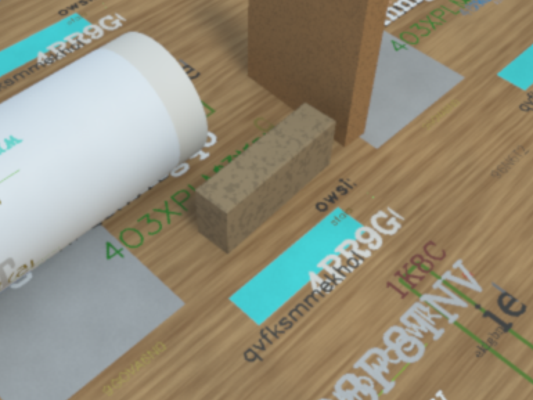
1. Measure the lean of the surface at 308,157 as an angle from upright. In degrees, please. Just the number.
0
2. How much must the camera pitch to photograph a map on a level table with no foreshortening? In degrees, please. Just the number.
39
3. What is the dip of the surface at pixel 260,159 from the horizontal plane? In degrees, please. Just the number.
0
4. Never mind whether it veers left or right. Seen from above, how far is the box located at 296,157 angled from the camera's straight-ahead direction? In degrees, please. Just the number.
39
